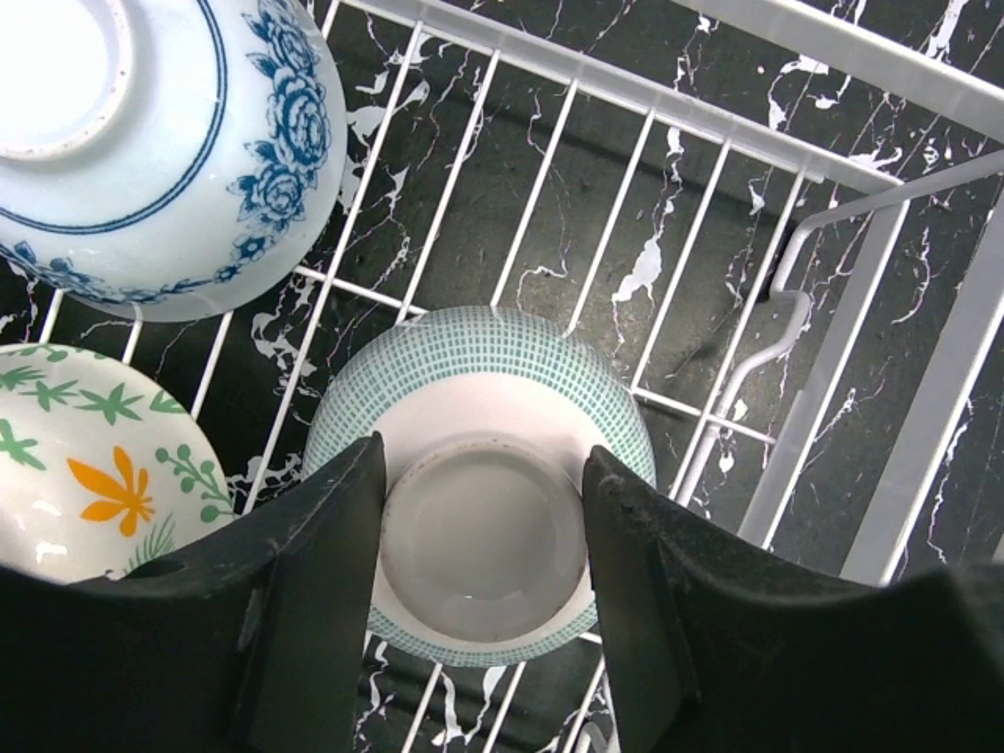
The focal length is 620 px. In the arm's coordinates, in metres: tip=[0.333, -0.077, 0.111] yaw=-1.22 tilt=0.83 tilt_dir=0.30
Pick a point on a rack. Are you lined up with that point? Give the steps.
Rack: pixel (855, 50)
Spot straight below the gripper: (482, 458)
Offset right in the picture ≈ 0.082 m
Offset up in the picture ≈ 0.093 m
Picture right, in the arm's axes = (cos(yaw), sin(yaw)) = (cos(-1.22), sin(-1.22)) = (0.344, -0.939)
Picture up, in the arm's axes = (-sin(yaw), cos(yaw)) = (0.939, 0.344)
Move = offset right · picture right + offset up · picture up = 0.082 · (0.344, -0.939) + 0.093 · (0.939, 0.344) = (0.116, -0.045) m
Goal = tip + move = (0.333, -0.077) + (0.116, -0.045) = (0.449, -0.122) m
Length of the move = √(0.116² + (-0.045)²) = 0.124 m
Lined up (within 0.02 m)? 0.124 ≥ 0.02, so no
